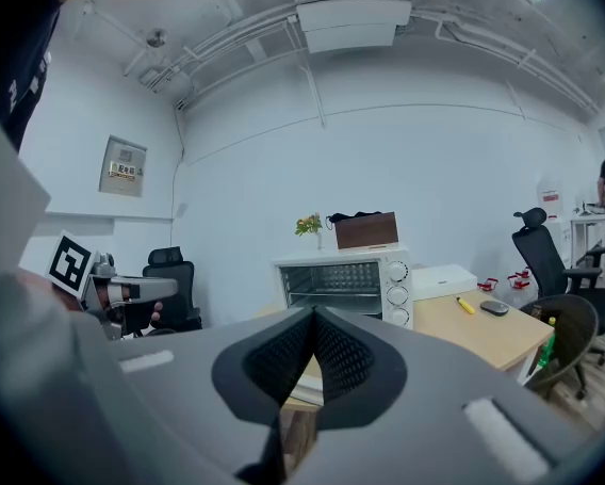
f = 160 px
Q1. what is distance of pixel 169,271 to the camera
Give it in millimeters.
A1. 1273 millimeters

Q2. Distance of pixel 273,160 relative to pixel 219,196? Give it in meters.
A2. 0.661 meters

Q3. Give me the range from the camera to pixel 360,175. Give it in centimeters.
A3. 116.8 centimeters

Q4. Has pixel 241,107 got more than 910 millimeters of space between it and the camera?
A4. Yes

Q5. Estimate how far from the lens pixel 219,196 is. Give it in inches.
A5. 60.0 inches

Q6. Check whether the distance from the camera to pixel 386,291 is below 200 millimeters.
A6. No

